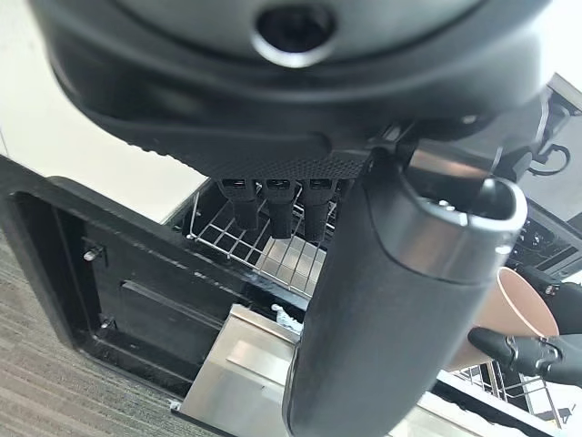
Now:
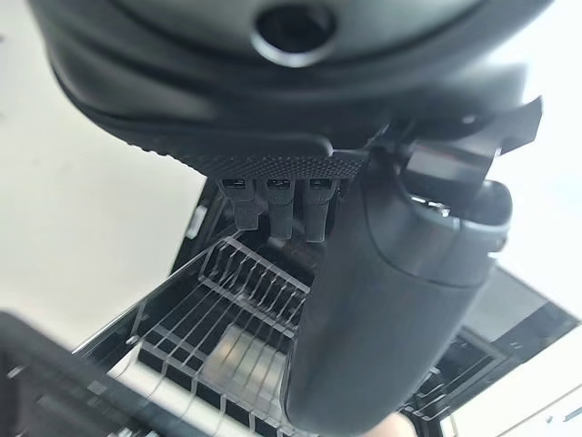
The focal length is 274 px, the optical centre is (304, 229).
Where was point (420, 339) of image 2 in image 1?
on the gripper
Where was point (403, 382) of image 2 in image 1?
on the gripper
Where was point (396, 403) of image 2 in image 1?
on the gripper
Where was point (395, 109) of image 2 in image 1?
on the gripper
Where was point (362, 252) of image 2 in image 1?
on the gripper
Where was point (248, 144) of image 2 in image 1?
on the gripper
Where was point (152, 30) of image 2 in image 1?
on the gripper
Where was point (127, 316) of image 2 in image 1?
[183, 209]
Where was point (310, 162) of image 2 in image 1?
on the gripper
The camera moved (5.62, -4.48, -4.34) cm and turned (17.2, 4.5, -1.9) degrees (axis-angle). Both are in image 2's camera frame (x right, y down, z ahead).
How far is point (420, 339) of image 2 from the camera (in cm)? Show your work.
In image 1: it moves with the camera, so can't triangulate
Depth by eye ≈ 6.3 cm
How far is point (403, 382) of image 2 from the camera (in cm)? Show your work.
In image 1: it moves with the camera, so can't triangulate
Depth by eye ≈ 7.0 cm
